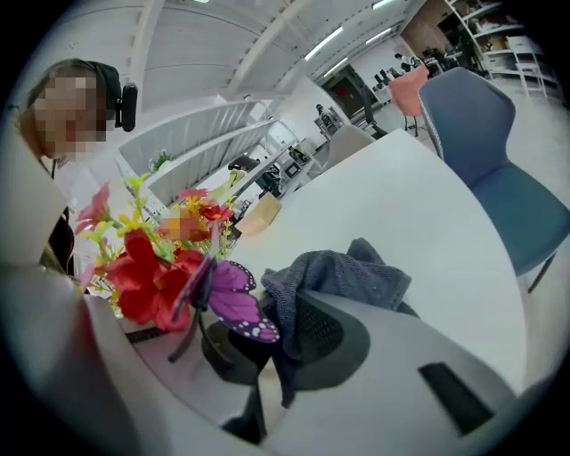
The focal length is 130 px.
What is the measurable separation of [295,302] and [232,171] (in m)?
1.178

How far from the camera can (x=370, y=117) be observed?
0.979 m

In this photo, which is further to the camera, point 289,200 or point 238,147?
point 238,147

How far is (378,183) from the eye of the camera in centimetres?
21.7

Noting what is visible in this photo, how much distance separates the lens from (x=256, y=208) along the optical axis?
475mm

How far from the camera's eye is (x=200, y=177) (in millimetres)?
1334

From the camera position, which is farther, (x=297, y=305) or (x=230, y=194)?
(x=230, y=194)

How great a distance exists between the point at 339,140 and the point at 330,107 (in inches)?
185.33

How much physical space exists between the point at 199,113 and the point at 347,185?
155.7 cm

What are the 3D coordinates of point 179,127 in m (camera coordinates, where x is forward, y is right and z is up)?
(0.880, -1.024, 0.893)

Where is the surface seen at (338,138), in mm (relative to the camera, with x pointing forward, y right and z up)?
(872, 366, 635)

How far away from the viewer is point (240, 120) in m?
1.761

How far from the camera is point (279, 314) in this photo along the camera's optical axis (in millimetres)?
88

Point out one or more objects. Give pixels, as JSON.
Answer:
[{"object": "purple butterfly", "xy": [226, 303]}, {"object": "dark grey cloth", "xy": [343, 276]}]

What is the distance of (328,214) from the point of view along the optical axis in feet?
0.918

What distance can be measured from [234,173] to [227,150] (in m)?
0.559

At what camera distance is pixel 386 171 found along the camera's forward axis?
0.216 meters

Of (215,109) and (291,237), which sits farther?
(215,109)
